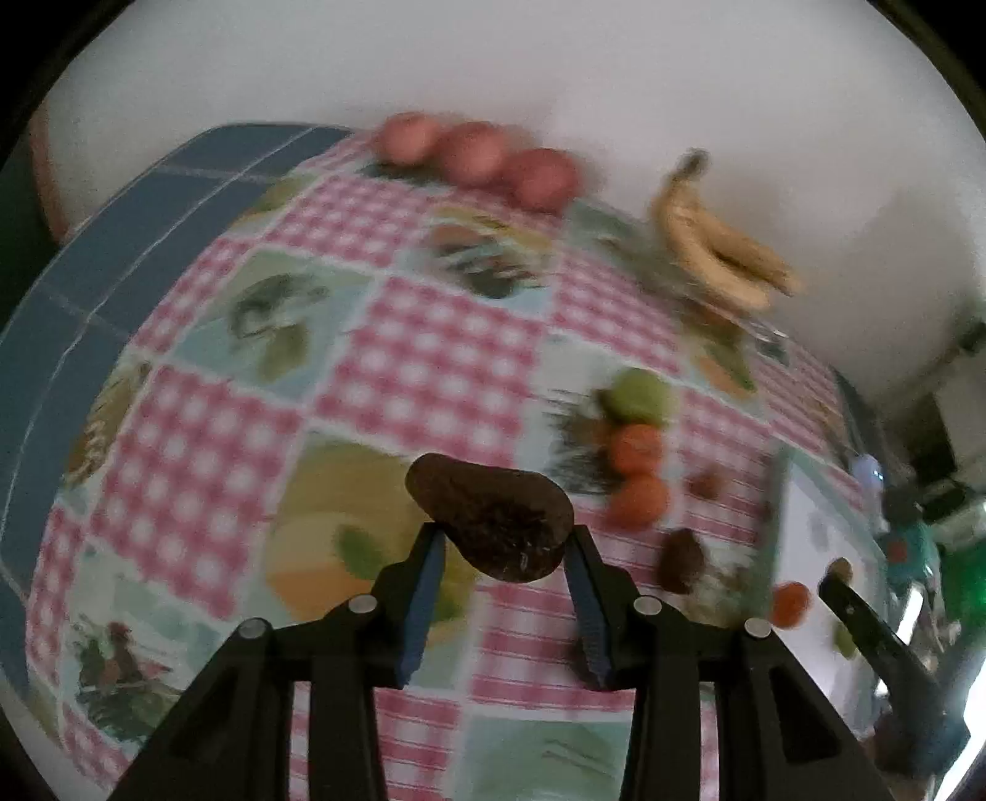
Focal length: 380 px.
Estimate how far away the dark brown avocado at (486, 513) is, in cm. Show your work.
Actual size ≈ 3.3 cm
Opposite edges: (476, 569), (496, 467)
Size in the image = √((496 - 476)² + (569 - 467)²) = 104 px
Distance = focal length · actual size / size in the image = 380 · 3.3 / 104 = 12.1 cm
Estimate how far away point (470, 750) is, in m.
0.14
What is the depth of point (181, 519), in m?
0.15
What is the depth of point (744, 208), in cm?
34.2
